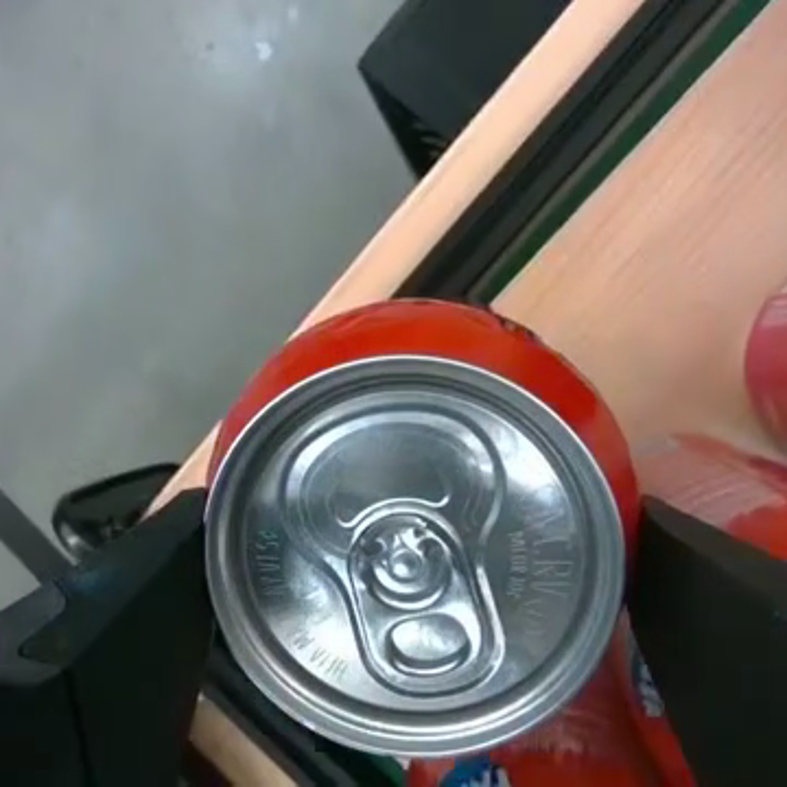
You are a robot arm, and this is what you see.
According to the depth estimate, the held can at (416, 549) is 3 in from the camera.
